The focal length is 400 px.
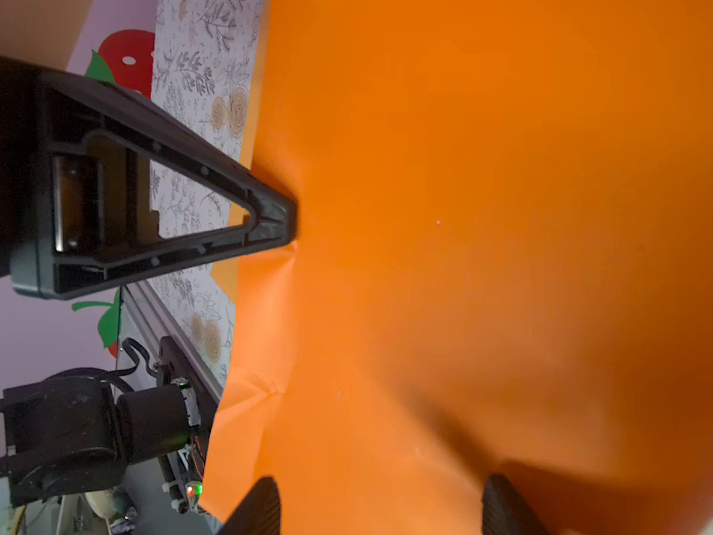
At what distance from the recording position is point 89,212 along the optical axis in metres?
0.138

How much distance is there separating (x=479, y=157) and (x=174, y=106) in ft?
1.501

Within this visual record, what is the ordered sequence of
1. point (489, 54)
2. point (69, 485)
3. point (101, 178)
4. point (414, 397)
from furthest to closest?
point (69, 485)
point (101, 178)
point (414, 397)
point (489, 54)

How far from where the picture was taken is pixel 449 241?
104 mm

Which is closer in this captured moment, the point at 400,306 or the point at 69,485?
the point at 400,306

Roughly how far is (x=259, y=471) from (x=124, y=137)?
122 millimetres

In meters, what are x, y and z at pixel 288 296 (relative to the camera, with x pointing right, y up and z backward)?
(-0.024, -0.010, -0.148)

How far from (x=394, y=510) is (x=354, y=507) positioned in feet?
0.058

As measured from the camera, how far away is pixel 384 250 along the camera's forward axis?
0.391 feet

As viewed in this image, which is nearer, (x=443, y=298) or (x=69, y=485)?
(x=443, y=298)

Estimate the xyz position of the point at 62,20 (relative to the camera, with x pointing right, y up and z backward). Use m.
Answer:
(-0.099, 0.078, -0.144)

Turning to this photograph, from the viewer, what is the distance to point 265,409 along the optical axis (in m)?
0.160

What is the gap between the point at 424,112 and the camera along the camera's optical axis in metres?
0.107

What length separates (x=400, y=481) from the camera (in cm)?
12.1

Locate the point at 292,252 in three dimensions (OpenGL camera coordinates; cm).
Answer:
(-2.2, 0.5, -14.6)

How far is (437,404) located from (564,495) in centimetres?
3.6

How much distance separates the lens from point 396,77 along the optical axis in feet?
0.370

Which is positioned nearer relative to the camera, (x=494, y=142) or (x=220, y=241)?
(x=494, y=142)

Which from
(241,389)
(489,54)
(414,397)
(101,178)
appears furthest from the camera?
(241,389)

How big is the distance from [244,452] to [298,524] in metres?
0.034

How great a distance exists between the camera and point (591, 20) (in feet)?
0.258

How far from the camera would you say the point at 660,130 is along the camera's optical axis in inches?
2.77

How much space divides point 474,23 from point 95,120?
0.114 m
